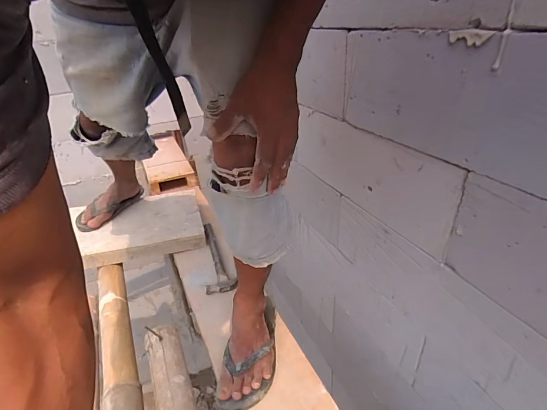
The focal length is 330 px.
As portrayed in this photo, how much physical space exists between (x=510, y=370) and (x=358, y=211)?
459 millimetres

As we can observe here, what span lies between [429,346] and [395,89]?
564mm

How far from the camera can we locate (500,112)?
490 millimetres

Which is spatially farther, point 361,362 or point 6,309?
point 361,362

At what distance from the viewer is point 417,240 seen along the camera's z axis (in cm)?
71.8

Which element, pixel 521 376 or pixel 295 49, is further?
pixel 521 376

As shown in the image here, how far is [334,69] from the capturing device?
84.1 centimetres

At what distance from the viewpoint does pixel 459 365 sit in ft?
2.230

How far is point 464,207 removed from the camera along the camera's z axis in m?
0.597

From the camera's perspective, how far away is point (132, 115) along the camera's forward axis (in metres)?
0.615

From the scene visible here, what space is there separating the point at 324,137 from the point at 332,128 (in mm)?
58

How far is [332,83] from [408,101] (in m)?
0.260

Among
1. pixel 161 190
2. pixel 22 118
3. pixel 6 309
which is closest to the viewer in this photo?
pixel 22 118

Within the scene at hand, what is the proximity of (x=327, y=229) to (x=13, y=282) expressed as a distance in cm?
94.0

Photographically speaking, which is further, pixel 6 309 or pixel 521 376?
pixel 521 376

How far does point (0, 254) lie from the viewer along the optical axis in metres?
0.199

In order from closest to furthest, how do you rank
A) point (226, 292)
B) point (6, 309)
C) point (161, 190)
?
point (6, 309) → point (226, 292) → point (161, 190)

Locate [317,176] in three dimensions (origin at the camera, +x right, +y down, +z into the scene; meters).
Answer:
(0.137, -0.090, 1.047)

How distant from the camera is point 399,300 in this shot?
830mm

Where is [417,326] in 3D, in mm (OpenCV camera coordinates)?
(334, 282, 776)

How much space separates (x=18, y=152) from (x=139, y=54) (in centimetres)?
40.8

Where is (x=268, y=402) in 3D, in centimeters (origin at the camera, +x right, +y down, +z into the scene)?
(-1.0, 37.6, 62.1)

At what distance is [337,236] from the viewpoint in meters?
1.049
